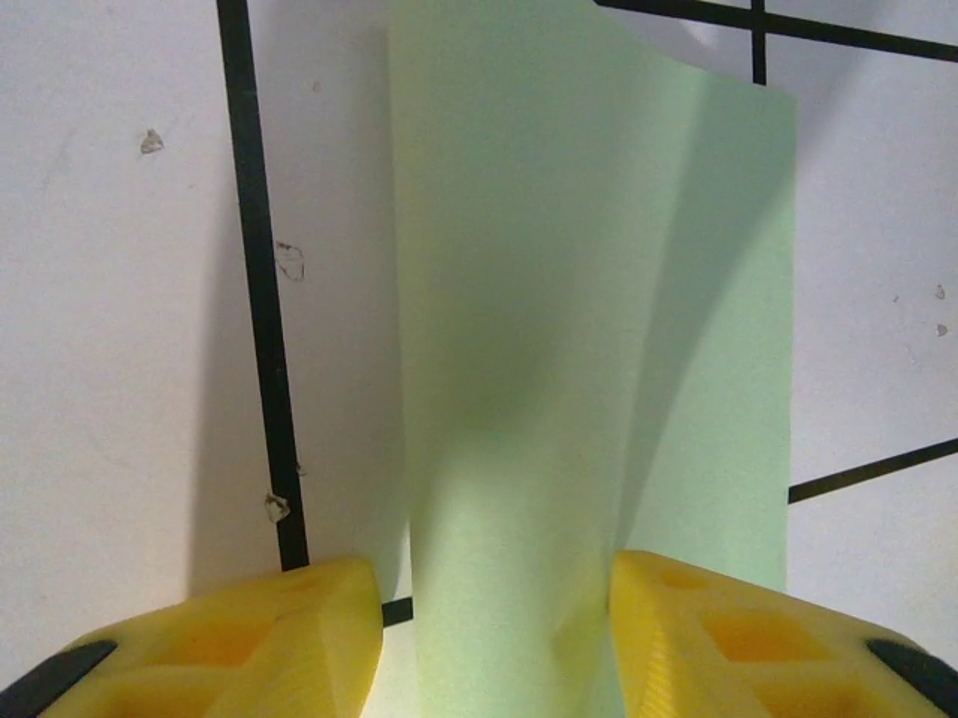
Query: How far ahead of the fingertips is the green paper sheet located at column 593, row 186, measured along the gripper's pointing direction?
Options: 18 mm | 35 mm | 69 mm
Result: 35 mm
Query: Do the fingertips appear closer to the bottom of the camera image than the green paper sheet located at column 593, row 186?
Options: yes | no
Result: yes
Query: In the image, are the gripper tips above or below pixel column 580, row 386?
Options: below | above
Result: below
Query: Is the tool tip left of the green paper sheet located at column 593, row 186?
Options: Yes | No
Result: Yes
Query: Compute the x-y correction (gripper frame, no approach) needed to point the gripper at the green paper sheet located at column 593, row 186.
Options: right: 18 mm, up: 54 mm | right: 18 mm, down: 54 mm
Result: right: 18 mm, up: 54 mm
